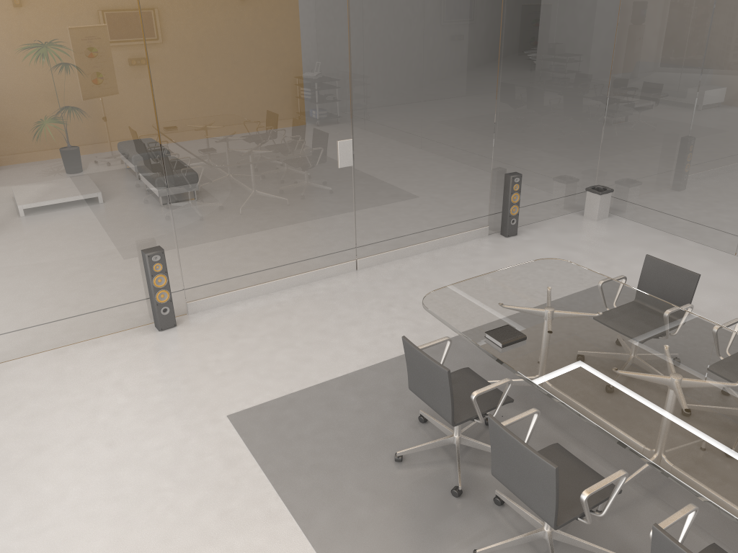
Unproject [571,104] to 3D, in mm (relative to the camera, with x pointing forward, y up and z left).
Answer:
(7152, 1932, -2262)

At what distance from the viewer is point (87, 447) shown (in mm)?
4024

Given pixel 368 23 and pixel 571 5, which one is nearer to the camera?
pixel 368 23

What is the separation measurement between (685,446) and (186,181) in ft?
13.2

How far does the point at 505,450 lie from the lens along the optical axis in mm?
2928

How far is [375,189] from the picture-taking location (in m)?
6.17

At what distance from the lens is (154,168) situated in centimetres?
502

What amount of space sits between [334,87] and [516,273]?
7.72 ft

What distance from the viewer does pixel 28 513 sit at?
3.53 metres

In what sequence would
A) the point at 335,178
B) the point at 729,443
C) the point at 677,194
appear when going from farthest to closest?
the point at 677,194 → the point at 335,178 → the point at 729,443

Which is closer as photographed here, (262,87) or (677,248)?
(262,87)

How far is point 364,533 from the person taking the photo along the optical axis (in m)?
3.36

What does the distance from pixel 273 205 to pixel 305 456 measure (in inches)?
99.0

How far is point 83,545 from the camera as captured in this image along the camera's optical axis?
3321mm

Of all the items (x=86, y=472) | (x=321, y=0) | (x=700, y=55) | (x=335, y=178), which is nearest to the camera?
(x=86, y=472)

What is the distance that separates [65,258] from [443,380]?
10.5 feet

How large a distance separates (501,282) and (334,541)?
2049mm

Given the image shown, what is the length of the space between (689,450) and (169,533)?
2.61m

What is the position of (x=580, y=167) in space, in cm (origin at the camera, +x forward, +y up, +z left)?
(761, 130, -252)

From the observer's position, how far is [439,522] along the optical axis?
3.41 meters

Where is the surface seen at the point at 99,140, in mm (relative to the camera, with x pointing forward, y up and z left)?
(4745, 1008, 1998)

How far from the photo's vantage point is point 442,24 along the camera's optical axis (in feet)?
19.4

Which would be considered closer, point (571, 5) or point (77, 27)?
point (77, 27)
